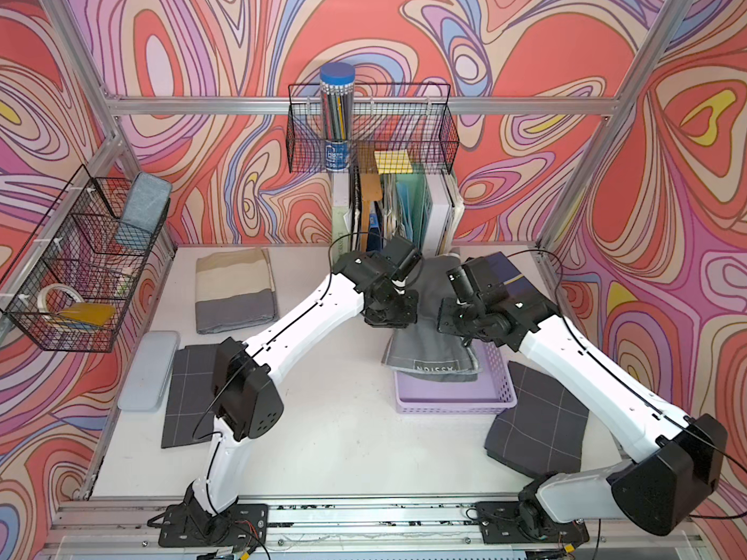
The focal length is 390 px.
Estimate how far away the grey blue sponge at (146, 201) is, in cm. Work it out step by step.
Opposite edges: (138, 227), (155, 175)
Actual span ≈ 11.5 cm
Apparent span = √((155 - 138)² + (227 - 175)²) = 55 px
Distance = focal length · actual span / apparent span = 390 · 11.5 / 55 = 81.5 cm
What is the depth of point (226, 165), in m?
1.055
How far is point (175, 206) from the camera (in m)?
1.154
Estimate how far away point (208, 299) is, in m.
1.086
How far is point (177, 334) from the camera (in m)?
1.008
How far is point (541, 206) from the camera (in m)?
1.167
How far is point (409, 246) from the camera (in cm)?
64.1
